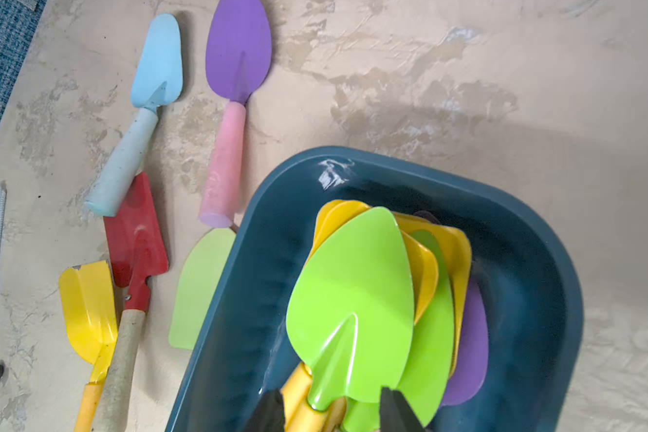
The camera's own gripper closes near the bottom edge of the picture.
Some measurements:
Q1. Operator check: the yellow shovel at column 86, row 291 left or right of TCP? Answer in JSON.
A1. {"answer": "left"}

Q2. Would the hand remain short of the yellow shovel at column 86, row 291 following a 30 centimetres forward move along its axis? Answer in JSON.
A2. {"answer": false}

